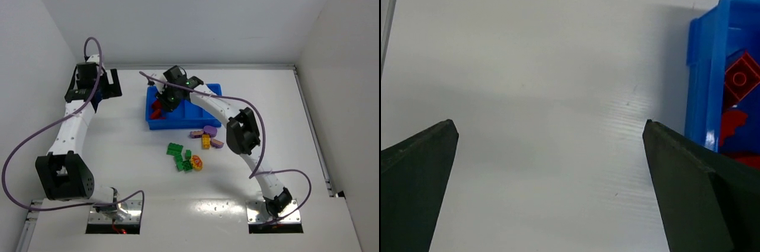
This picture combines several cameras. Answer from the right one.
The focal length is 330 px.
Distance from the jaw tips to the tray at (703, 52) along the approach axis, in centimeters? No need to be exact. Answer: Approx. 14 centimeters
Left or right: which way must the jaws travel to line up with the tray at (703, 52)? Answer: Right
